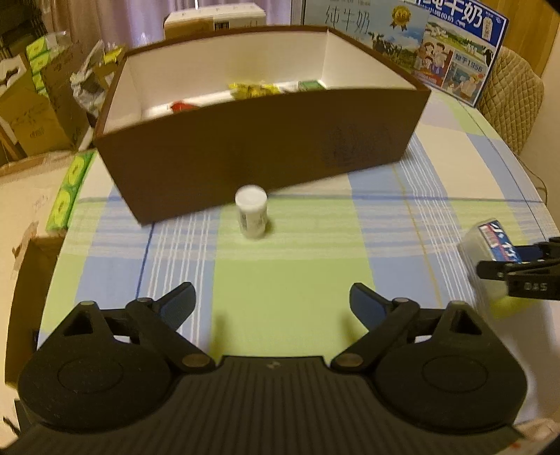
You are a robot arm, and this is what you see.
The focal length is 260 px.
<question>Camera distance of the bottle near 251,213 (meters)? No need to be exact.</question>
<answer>approx. 0.22 m</answer>
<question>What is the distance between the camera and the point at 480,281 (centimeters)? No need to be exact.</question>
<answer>approx. 22 cm</answer>
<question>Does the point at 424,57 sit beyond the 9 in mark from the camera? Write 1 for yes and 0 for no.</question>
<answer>1</answer>
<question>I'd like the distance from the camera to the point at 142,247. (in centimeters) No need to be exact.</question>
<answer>approx. 24 cm</answer>
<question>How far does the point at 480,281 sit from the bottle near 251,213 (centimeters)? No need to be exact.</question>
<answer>approx. 26 cm</answer>
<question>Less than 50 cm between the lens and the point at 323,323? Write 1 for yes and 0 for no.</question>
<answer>1</answer>
